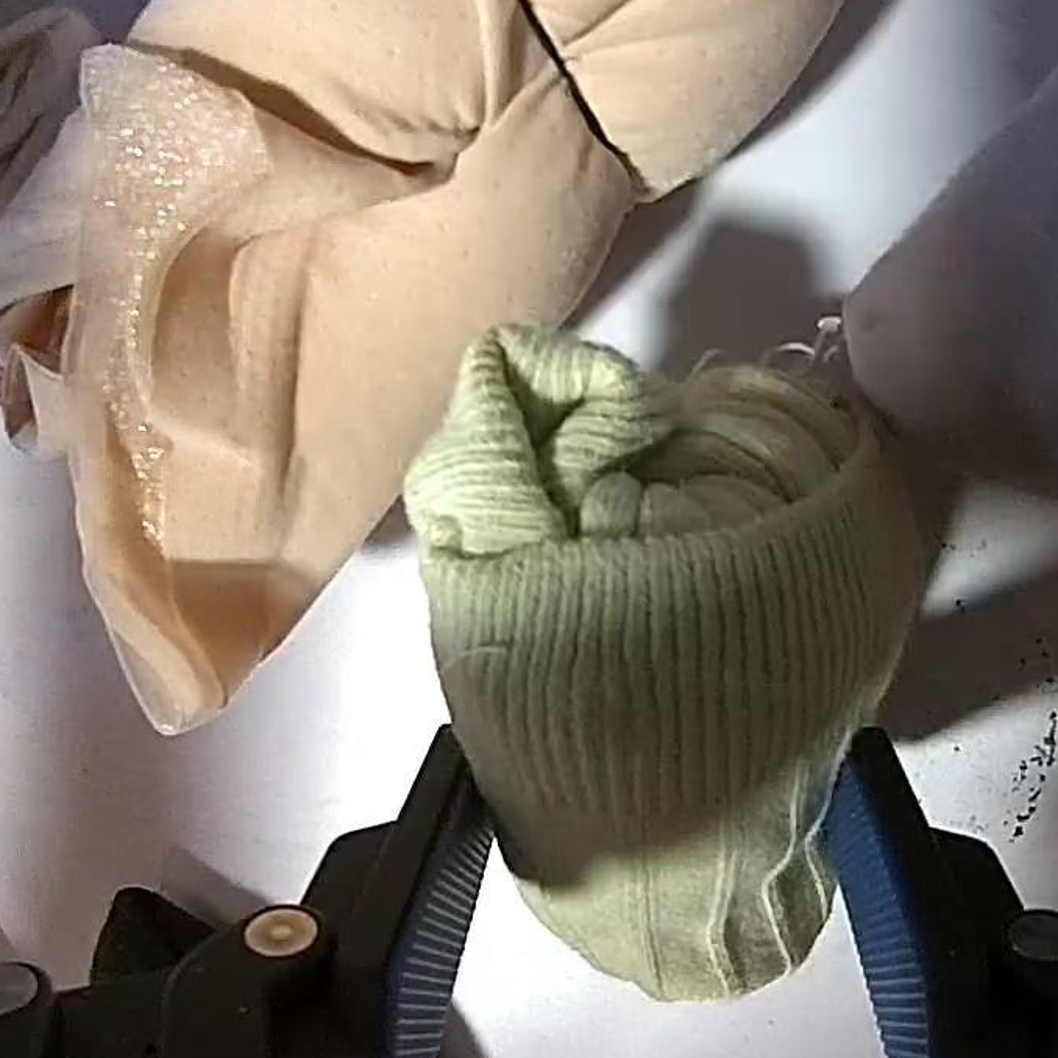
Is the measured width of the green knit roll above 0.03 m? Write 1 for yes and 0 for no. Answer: 1
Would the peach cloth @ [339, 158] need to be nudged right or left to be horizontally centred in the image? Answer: right
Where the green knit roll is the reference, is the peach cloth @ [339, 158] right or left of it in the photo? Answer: left
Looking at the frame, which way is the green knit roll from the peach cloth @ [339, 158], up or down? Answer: down
